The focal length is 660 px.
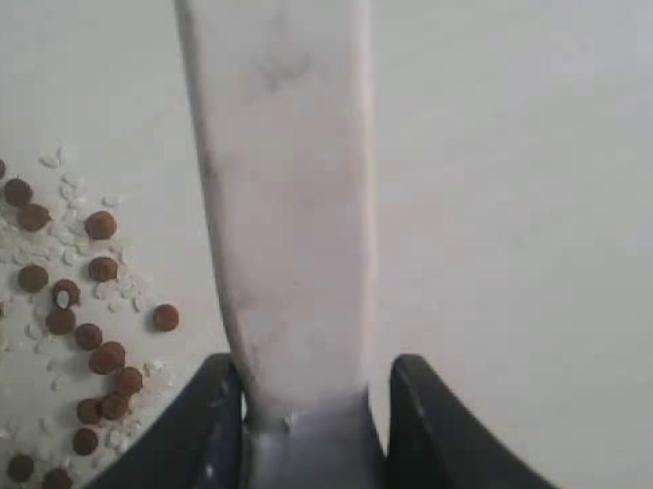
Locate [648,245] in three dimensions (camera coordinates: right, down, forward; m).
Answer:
(0.095, 0.000, 0.201)

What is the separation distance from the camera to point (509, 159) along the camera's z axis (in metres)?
0.195

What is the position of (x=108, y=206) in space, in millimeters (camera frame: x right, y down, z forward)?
(-64, -11, 192)

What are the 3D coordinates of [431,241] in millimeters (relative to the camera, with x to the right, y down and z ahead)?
(31, -1, 196)

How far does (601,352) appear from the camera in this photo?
8.02 inches

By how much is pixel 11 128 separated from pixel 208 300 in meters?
0.075

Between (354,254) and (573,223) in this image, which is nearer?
(354,254)

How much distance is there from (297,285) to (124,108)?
0.386ft

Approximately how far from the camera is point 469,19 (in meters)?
0.190

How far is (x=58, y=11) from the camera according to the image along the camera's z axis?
18.4 centimetres

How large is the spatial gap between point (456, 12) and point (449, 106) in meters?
0.027

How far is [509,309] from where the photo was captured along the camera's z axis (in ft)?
0.657

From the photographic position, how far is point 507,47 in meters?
0.191

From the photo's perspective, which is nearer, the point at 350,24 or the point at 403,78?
the point at 350,24

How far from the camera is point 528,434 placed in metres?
0.205

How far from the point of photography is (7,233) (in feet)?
0.625

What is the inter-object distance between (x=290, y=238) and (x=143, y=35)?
121mm

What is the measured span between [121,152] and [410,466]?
0.447 feet

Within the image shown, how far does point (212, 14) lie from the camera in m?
0.079

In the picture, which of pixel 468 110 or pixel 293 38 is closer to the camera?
pixel 293 38

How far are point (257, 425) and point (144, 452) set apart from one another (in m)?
0.022
